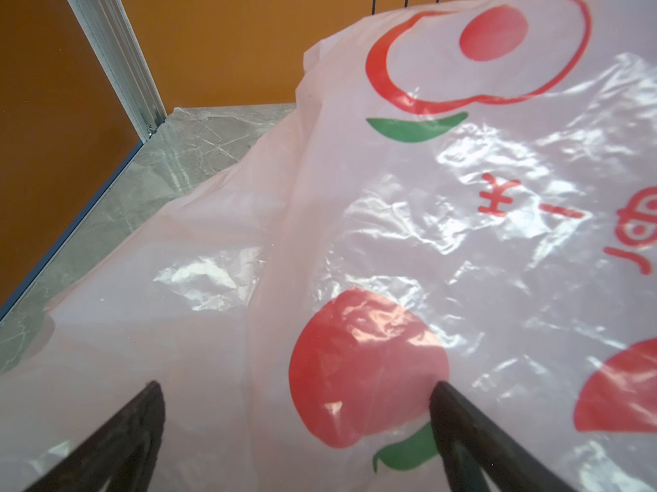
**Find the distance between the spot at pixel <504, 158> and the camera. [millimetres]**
Estimated at 101 mm.

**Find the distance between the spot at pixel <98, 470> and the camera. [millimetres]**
Estimated at 57 mm.

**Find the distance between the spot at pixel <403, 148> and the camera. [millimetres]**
Estimated at 107 mm.

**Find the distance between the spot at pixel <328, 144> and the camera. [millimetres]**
Estimated at 115 mm.

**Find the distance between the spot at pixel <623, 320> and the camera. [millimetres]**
Estimated at 95 mm.

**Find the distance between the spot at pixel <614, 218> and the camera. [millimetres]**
Estimated at 95 mm.

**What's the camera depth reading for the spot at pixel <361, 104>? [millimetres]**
About 114 mm.

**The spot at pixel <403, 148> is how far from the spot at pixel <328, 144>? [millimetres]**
I'd say 29 mm.

